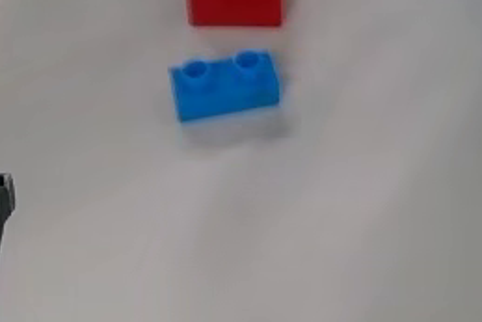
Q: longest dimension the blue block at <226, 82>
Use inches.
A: 1.2 in.
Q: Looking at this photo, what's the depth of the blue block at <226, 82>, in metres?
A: 0.221 m.
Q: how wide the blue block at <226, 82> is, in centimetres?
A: 1.7 cm.
